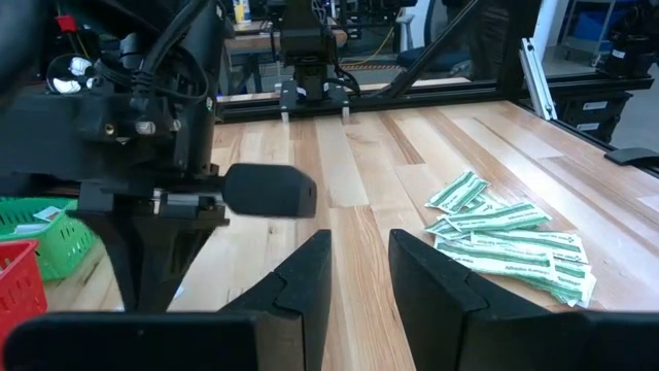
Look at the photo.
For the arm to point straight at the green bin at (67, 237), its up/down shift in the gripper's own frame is 7.4 cm down.
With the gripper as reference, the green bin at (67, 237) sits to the left.
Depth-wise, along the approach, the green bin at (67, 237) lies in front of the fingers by 14.3 cm.
